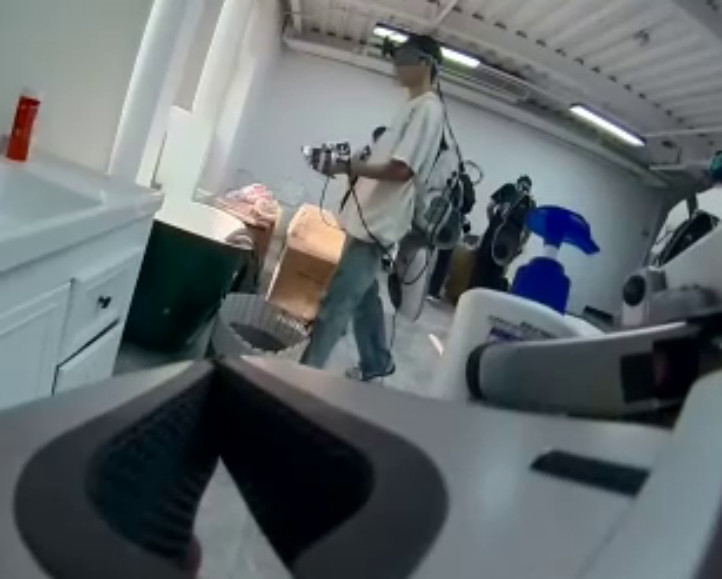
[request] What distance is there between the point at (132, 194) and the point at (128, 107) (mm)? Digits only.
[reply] 1085
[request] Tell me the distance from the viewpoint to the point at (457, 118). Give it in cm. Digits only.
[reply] 409.4
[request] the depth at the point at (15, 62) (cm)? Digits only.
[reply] 55.9
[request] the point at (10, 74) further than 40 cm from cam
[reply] Yes
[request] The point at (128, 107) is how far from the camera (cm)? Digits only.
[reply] 134.8
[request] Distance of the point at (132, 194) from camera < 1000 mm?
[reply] Yes
